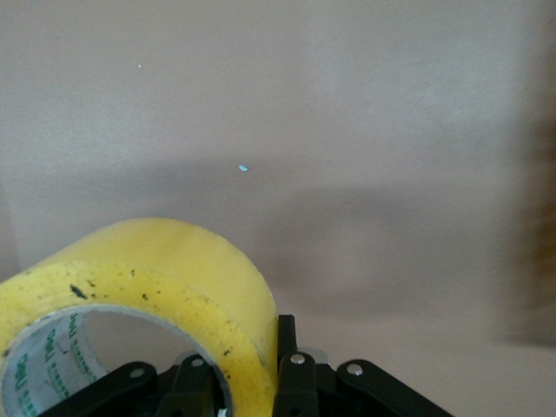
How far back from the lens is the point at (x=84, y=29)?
278 mm
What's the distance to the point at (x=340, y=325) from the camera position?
305 mm
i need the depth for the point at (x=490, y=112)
256 mm
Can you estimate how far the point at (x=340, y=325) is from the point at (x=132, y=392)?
232 mm
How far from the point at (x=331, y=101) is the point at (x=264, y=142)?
63 mm
